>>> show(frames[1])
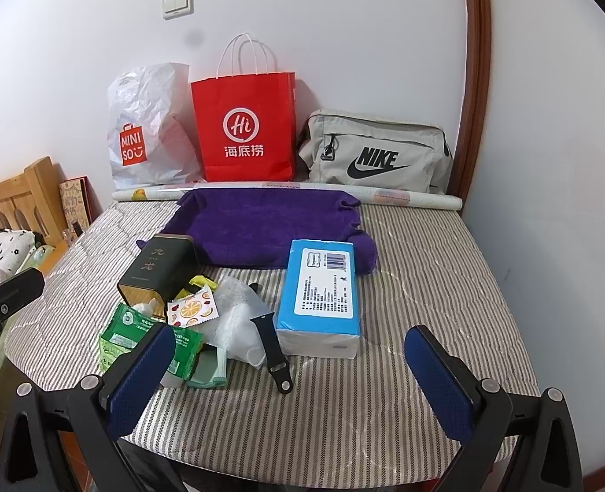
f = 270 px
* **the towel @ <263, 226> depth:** 510 mm
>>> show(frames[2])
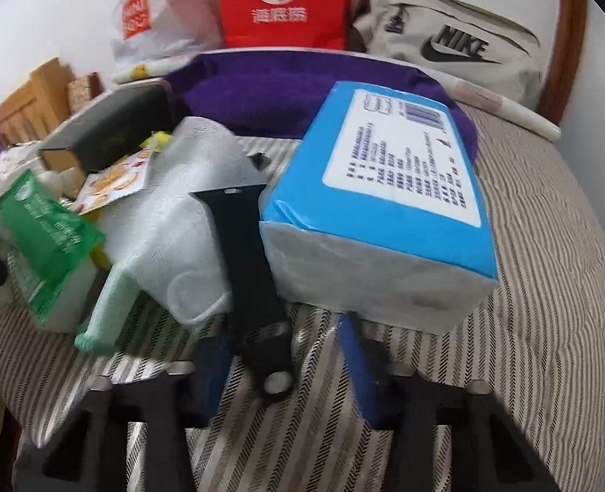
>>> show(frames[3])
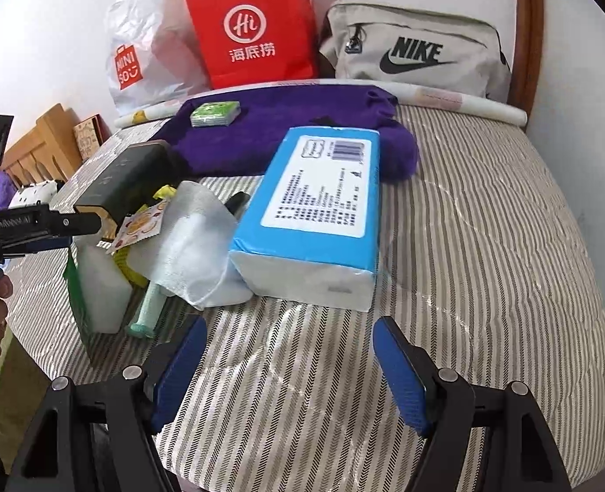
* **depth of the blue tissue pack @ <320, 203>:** 173 mm
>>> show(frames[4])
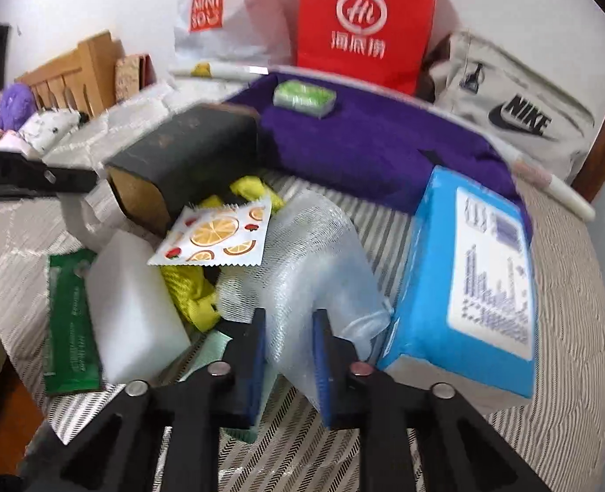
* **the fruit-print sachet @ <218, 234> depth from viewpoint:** 148 mm
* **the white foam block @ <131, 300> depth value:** 119 mm
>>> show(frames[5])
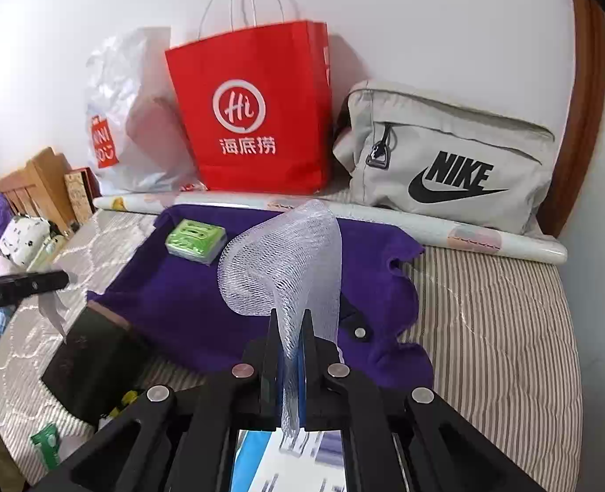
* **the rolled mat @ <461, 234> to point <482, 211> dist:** 48 mm
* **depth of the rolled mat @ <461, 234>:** 310 mm
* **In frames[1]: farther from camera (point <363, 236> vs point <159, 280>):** point <363, 236>
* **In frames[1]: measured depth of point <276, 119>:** 559 mm
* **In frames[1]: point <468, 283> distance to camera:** 403 mm
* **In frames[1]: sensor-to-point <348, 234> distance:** 430 mm
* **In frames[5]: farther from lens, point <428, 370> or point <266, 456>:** point <428, 370>
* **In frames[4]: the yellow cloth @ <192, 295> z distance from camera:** 145 mm
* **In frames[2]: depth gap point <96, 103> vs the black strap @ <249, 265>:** 74 mm
